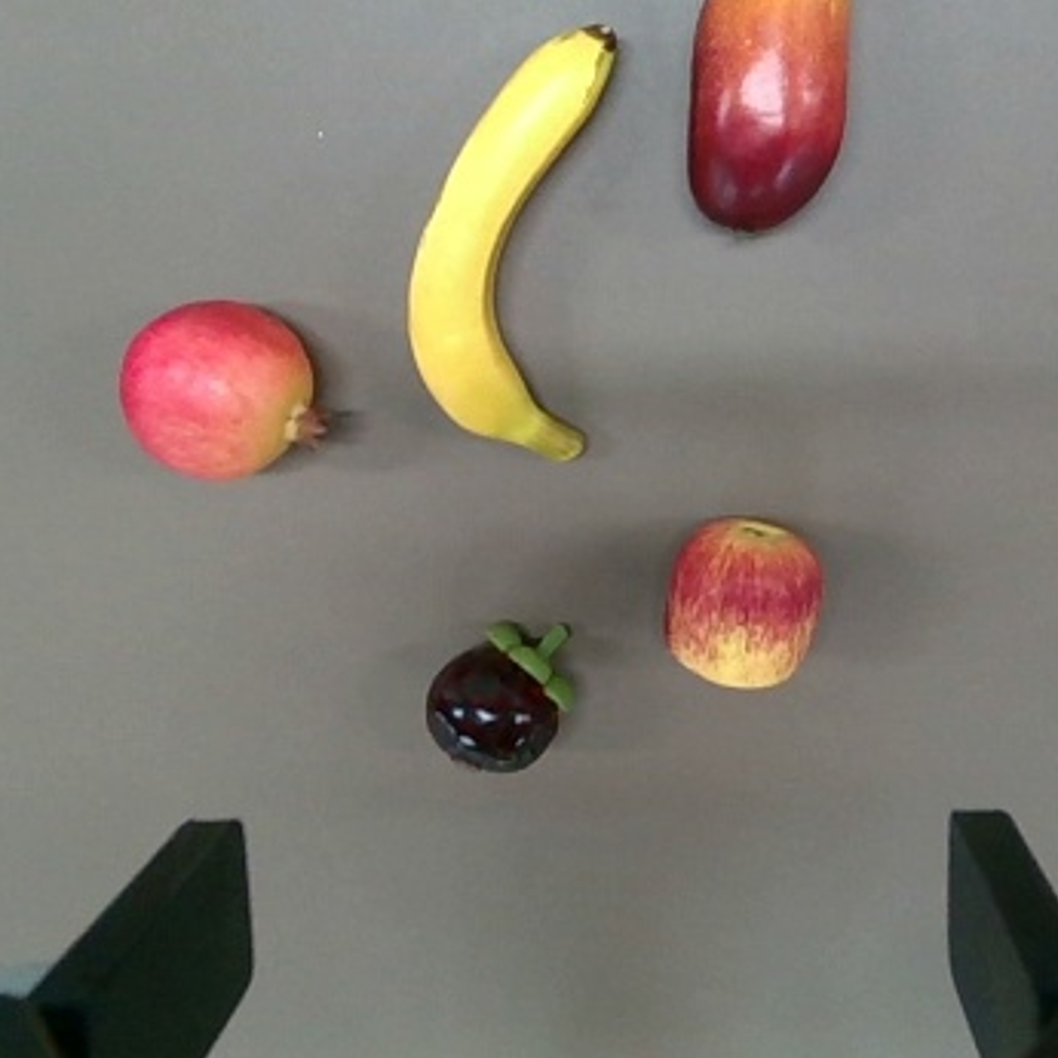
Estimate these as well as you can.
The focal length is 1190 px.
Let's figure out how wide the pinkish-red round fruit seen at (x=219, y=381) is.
about 7.7 cm
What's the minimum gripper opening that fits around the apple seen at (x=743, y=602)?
about 6.5 cm
